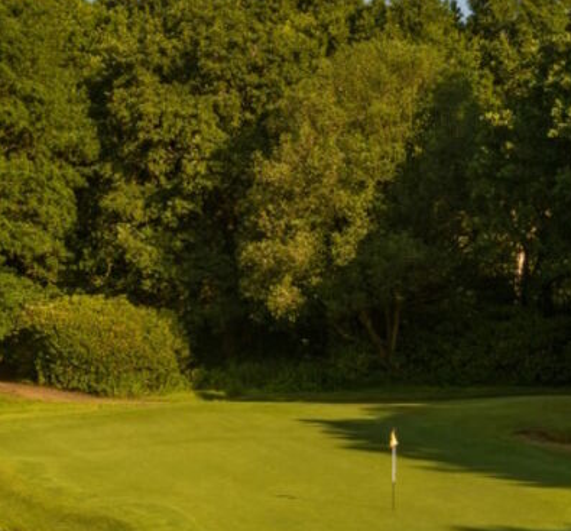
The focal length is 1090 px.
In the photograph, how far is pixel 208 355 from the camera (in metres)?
64.1

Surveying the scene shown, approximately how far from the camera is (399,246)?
172 feet

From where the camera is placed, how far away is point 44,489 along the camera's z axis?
2568 centimetres

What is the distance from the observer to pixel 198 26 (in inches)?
2518

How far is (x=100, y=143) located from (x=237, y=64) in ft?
30.4

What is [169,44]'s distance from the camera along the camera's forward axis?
209 ft

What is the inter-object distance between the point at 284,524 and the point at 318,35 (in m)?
52.7

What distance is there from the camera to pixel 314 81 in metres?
58.0

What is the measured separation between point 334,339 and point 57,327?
15.3 metres

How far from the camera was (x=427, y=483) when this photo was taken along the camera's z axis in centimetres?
2432

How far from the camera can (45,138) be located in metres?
58.4

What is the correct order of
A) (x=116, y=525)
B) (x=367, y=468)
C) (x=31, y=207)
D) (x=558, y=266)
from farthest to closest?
(x=31, y=207), (x=558, y=266), (x=367, y=468), (x=116, y=525)

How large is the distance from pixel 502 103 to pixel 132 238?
2160 cm

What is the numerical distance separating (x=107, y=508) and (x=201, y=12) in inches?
1774

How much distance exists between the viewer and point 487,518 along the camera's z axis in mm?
21069

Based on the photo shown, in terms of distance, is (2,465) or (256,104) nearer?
(2,465)

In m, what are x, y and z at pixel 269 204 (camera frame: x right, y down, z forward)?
(-0.77, -3.01, 54.96)

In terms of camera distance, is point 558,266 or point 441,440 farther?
point 558,266

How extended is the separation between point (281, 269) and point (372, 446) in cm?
2489

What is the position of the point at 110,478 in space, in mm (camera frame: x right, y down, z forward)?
(-4273, 5207, 26426)

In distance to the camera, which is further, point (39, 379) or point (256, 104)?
point (256, 104)

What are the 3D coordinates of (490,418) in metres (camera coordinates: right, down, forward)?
(6.11, 4.55, 31.86)

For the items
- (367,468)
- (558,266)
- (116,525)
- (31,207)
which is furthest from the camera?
(31,207)
